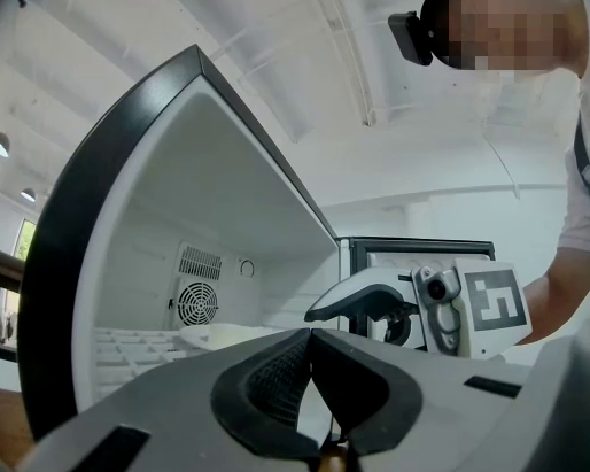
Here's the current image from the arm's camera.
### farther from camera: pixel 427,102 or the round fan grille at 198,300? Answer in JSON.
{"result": "pixel 427,102"}

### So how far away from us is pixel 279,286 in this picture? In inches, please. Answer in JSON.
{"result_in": 18.8}

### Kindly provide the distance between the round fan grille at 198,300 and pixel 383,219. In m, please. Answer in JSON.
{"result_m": 2.689}

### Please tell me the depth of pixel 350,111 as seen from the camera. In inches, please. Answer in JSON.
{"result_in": 96.5}

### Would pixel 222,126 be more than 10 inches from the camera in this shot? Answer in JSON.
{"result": false}

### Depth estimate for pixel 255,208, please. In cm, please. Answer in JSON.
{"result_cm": 25.6}

